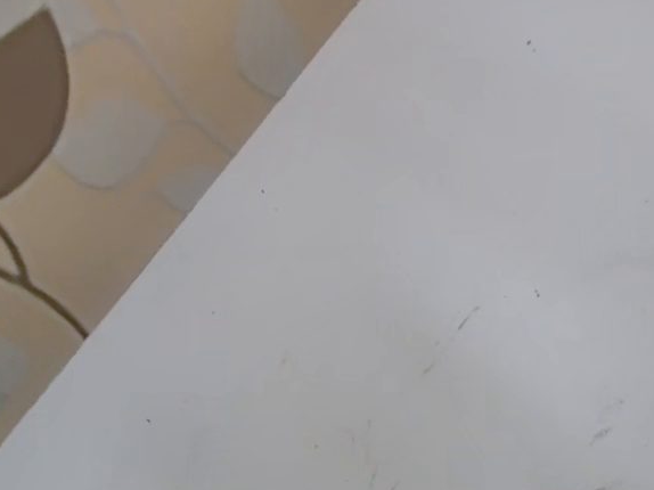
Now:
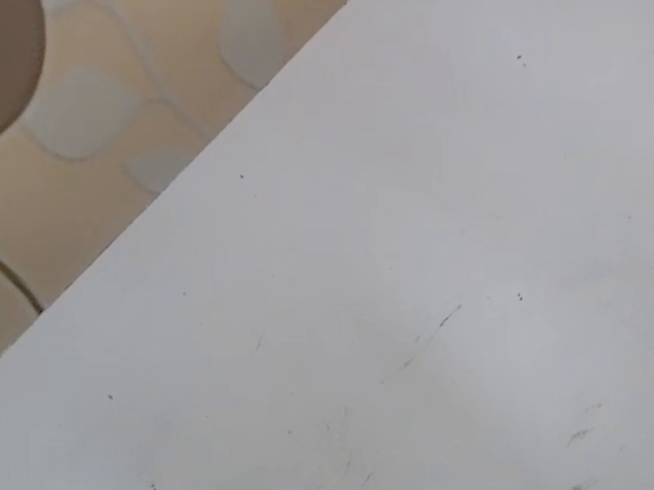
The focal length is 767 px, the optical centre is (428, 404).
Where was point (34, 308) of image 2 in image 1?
[79, 333]
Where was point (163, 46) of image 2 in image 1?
[182, 67]
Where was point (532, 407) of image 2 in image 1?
[553, 407]
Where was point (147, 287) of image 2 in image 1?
[178, 309]
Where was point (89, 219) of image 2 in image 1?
[125, 244]
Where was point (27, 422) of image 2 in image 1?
[73, 449]
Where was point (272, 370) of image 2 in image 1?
[297, 384]
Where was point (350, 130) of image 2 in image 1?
[364, 134]
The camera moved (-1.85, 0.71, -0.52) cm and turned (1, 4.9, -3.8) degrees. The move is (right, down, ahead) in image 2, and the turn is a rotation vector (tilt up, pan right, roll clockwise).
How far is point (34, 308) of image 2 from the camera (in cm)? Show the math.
In image 1: (79, 333)
Lens distortion: small
Corrected for the turn = (79, 333) rotated by (-1, -4.9, 3.8) degrees = (3, 317)
Shift in x = 3 - 34 = -31 px
Pixels from centre = 3 - 428 = -425 px
Depth = (focal length × move right - pixels from centre × move ahead) / shift = (767 × (-1.85) - (-425) × (-0.52)) / (-31) = (-1418.95 - 221) / (-31) = -1639.95 / (-31) = 52.9 cm
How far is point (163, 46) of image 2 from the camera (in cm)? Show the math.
In image 1: (182, 67)
Lens distortion: small, but non-square pixels can throw off triangulation
Depth ≈ 49.1 cm
